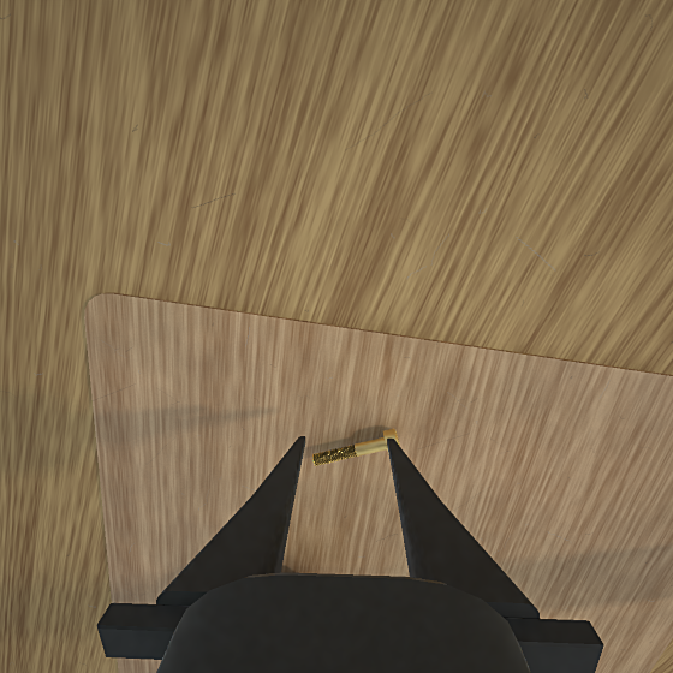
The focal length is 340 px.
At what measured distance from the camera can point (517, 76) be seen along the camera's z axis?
0.16 metres

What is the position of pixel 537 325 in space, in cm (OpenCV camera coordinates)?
(11.5, -0.7, 19.3)

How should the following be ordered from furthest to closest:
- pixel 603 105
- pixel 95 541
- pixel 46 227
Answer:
pixel 95 541 > pixel 46 227 > pixel 603 105

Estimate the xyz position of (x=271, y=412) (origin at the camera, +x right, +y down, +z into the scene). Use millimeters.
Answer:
(-42, 49, 216)

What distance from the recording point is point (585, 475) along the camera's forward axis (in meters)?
0.22

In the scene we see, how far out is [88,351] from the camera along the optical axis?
21.0 cm

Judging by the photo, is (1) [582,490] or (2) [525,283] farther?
(1) [582,490]

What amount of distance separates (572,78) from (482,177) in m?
0.06

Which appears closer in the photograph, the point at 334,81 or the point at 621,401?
the point at 334,81

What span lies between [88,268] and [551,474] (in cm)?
31.2

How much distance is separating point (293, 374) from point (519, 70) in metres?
0.19

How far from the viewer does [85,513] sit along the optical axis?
254mm

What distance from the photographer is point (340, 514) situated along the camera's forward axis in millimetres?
238

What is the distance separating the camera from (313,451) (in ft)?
0.73

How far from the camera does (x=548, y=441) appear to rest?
0.696 feet

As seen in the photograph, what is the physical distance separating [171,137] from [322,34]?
89mm

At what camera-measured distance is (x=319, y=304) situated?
196 millimetres
